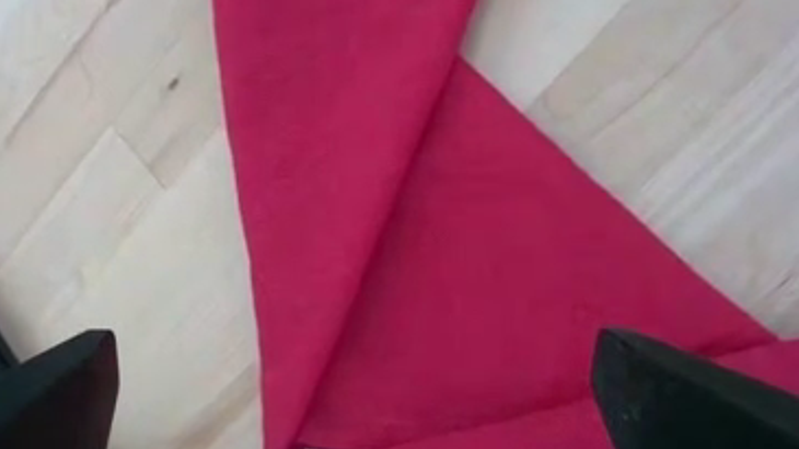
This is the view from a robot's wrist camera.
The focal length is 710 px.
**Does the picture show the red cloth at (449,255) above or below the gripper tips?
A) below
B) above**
B)

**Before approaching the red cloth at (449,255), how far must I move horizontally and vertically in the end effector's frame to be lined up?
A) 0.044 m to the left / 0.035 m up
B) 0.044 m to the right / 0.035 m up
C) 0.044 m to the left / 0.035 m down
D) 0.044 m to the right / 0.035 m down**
D)

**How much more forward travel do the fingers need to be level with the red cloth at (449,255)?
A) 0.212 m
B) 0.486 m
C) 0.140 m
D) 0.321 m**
C)

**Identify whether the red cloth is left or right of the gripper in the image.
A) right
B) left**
A)

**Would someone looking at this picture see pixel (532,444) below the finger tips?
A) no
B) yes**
B)

